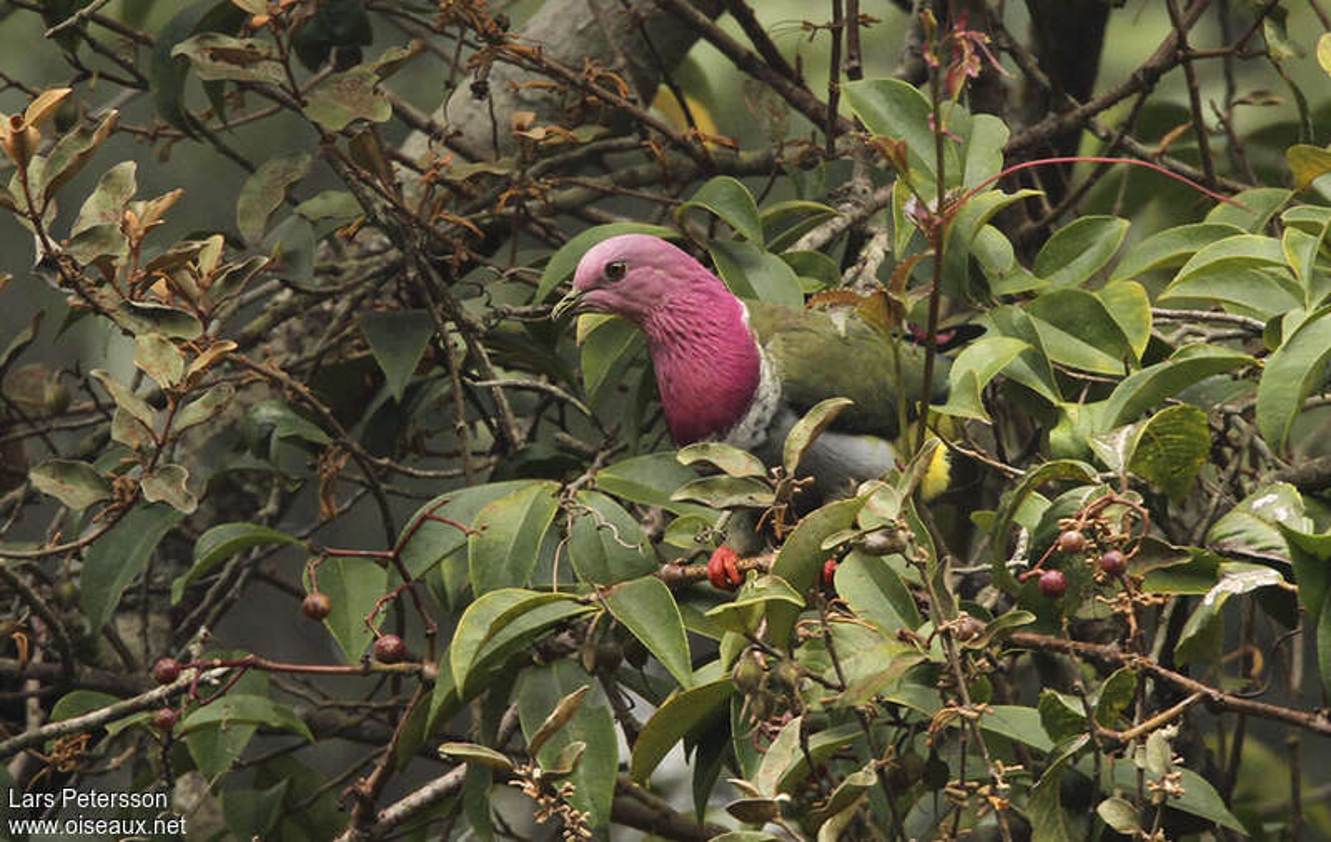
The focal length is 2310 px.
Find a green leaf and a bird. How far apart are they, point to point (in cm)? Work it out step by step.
Green leaf: pixel (1167, 380), depth ≈ 71.9 cm
Bird: pixel (756, 365), depth ≈ 87.8 cm
Difference in the image plane ≈ 12.2 cm
Depth difference = 87.8 - 71.9 = 15.9 cm
Total distance = √(difference in the image plane² + depth difference²) = √(12.2² + 15.9²) = 20.0 cm
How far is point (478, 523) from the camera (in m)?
0.74
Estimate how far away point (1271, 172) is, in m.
1.00
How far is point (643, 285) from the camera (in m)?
0.87
